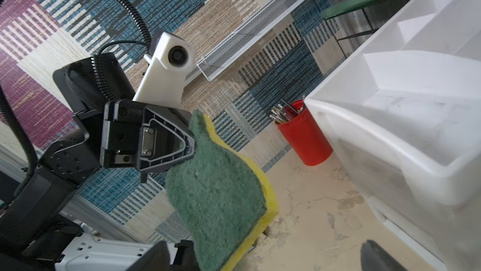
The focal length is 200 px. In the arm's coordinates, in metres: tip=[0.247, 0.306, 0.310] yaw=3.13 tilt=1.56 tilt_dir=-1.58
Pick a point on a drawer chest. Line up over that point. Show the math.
Drawer chest: at (434, 147)
Going straight down, the gripper lands: below the picture
Error right in the picture ≈ 0.124 m
Error up in the picture ≈ 0.100 m
Picture right, in the arm's axes = (cos(yaw), sin(yaw)) = (cos(3.13), sin(3.13)) = (-1.000, 0.012)
Picture up, in the arm's axes = (-sin(yaw), cos(yaw)) = (-0.012, -1.000)
Move = error right × picture right + error up × picture up = 0.124 × (-1.000, 0.012) + 0.100 × (-0.012, -1.000) = (-0.125, -0.099) m
Goal = tip + move = (0.247, 0.306) + (-0.125, -0.099) = (0.122, 0.207) m
Distance to move = √((-0.125)² + (-0.099)²) = 0.159 m
Already lined up (within 0.02 m)? 0.159 ≥ 0.02, so no
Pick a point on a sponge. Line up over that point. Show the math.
Sponge: at (217, 191)
Going straight down, the gripper lands: below the picture
Error right in the picture ≈ -0.039 m
Error up in the picture ≈ 0.059 m
Picture right, in the arm's axes = (cos(yaw), sin(yaw)) = (cos(3.13), sin(3.13)) = (-1.000, 0.012)
Picture up, in the arm's axes = (-sin(yaw), cos(yaw)) = (-0.012, -1.000)
Move = error right × picture right + error up × picture up = -0.039 × (-1.000, 0.012) + 0.059 × (-0.012, -1.000) = (0.038, -0.059) m
Goal = tip + move = (0.247, 0.306) + (0.038, -0.059) = (0.285, 0.247) m
Distance to move = √(0.038² + (-0.059)²) = 0.070 m
Already lined up (within 0.02 m)? 0.070 ≥ 0.02, so no
